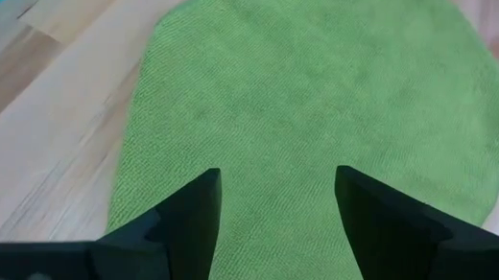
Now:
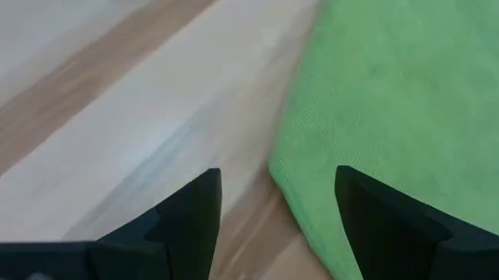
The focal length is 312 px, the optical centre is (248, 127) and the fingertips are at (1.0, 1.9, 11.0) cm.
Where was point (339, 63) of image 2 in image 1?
[166, 114]
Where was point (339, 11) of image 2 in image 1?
[159, 67]
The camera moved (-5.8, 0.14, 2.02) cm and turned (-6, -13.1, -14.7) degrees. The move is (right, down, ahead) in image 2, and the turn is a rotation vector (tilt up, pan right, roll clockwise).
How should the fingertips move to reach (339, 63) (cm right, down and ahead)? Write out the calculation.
Same point in image 1: (166, 114)
Lens distortion: small
Without the rotation = (166, 114) rotated by (6, 13.1, 14.7) degrees = (248, 71)
Parallax in x = 248 - 339 = -91 px
Pixels from centre = 248 - 248 = 0 px
Depth = (focal length * move right - pixels from centre * move ahead) / parallax = (312 * (-5.8) - 0 * 2.02) / (-91) = (-1809.6 - 0) / (-91) = -1809.6 / (-91) = 19.9 cm
Right of the camera = (x - centre x) * depth / focal length = (339 - 248) * 19.9 / 312 = 5.8 cm
Down from the camera = (y - centre y) * depth / focal length = (63 - 127) * 19.9 / 312 = -4.1 cm
From the fingertips = (right, down, depth) - fingertips = (5.8, -4.1, 19.9) - (1.0, 1.9, 11.0) = (4.8, -6.0, 8.9) cm
Between the fingers? no
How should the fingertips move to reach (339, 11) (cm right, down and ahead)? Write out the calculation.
Same point in image 1: (159, 67)
Lens distortion: small
Without the rotation = (159, 67) rotated by (6, 13.1, 14.7) degrees = (252, 23)
Parallax in x = 252 - 339 = -87 px
Pixels from centre = 252 - 248 = 4 px
Depth = (focal length * move right - pixels from centre * move ahead) / parallax = (312 * (-5.8) - 4 * 2.02) / (-87) = (-1809.6 - 8.08) / (-87) = -1817.68 / (-87) = 20.9 cm
Right of the camera = (x - centre x) * depth / focal length = (339 - 248) * 20.9 / 312 = 6.1 cm
Down from the camera = (y - centre y) * depth / focal length = (11 - 127) * 20.9 / 312 = -7.8 cm
From the fingertips = (right, down, depth) - fingertips = (6.1, -7.8, 20.9) - (1.0, 1.9, 11.0) = (5.1, -9.7, 9.9) cm
Between the fingers? no
